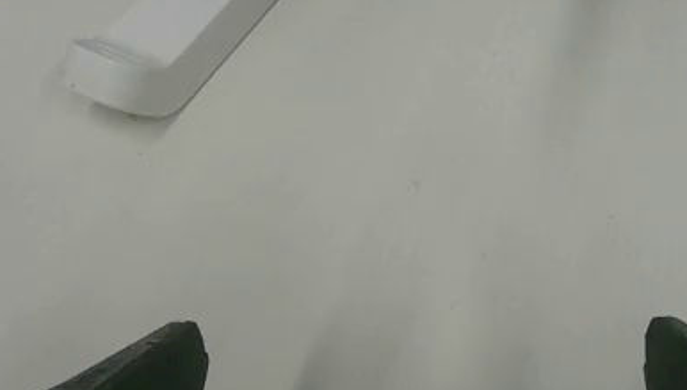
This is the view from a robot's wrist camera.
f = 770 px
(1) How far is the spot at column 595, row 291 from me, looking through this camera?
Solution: 22.3 cm
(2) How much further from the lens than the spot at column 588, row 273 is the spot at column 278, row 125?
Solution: 4.3 cm
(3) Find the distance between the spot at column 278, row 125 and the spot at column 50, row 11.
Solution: 10.9 cm
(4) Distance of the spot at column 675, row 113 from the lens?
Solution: 26.0 cm
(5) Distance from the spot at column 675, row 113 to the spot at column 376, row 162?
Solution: 10.6 cm
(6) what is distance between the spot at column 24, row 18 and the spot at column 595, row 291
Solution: 23.5 cm
